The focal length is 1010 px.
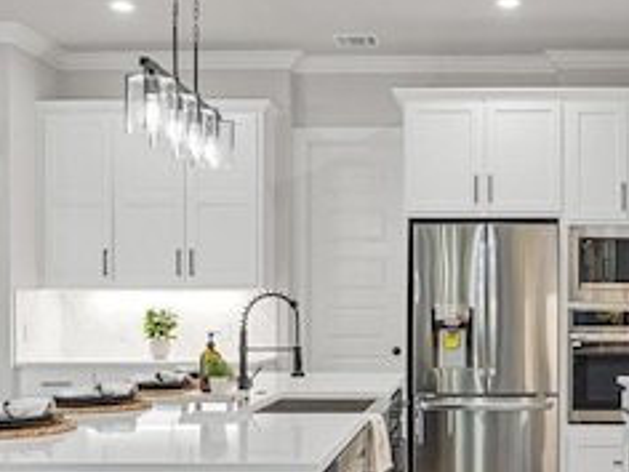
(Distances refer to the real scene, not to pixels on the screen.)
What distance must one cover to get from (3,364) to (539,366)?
3262 mm

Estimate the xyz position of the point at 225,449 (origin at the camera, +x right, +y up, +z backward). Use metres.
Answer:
(-0.20, -0.50, -2.40)

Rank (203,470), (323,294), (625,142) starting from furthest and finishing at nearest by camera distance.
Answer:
(323,294)
(625,142)
(203,470)

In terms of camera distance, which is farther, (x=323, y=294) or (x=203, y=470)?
(x=323, y=294)

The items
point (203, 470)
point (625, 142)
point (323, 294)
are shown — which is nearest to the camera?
point (203, 470)

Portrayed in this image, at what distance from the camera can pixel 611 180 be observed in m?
5.93

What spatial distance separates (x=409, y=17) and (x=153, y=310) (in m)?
2.56

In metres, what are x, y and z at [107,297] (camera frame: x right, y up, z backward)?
(-1.36, -0.42, -7.02)

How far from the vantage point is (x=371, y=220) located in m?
6.97

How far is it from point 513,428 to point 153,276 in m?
2.50

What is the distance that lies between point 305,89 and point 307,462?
517 centimetres

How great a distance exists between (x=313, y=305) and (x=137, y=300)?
117cm

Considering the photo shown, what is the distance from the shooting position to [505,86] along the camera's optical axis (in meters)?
6.78

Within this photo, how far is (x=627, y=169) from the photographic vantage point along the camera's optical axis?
5917 mm

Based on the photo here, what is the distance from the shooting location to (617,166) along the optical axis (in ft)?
19.4

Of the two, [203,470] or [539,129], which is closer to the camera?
[203,470]

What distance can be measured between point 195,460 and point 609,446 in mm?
4146

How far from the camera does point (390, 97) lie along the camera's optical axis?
696 centimetres

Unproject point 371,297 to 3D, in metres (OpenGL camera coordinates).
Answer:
(0.40, -0.42, -6.92)

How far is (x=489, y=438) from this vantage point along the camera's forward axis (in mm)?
5898

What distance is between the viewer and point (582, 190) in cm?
596

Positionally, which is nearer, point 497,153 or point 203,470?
point 203,470

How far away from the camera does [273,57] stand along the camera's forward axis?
22.7 feet
